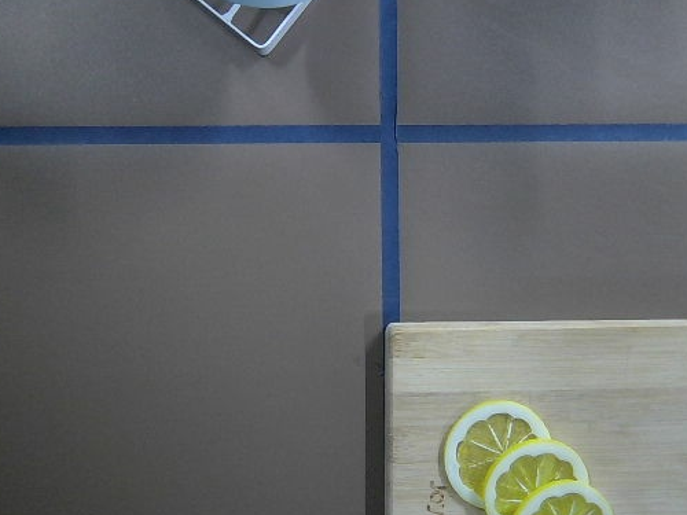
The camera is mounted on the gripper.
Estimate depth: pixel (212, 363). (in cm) 35.2
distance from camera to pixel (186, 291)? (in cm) 35.1
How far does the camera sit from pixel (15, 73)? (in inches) 13.6
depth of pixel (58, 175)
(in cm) 34.7
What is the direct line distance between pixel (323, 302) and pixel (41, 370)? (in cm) 15.6
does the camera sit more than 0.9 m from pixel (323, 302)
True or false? false
